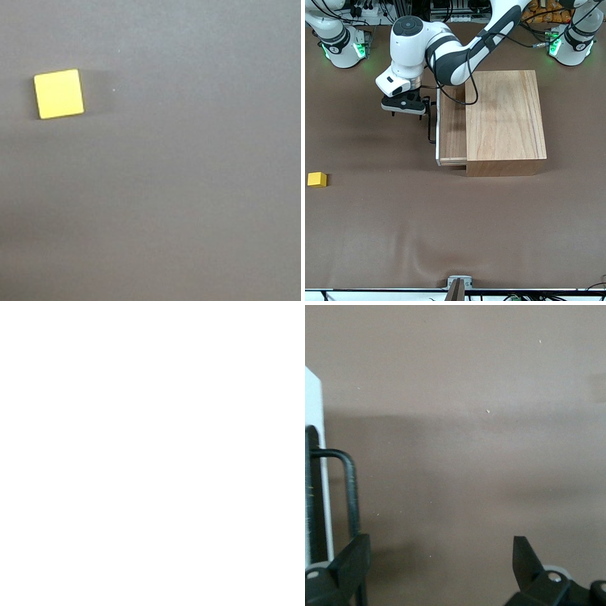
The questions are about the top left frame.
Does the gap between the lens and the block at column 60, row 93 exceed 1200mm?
no
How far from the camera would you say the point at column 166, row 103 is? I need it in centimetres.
61.5cm
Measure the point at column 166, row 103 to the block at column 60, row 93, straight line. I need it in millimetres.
133mm
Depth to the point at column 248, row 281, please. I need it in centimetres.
66.7cm
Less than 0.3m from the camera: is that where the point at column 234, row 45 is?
no
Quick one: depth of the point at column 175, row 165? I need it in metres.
0.629m
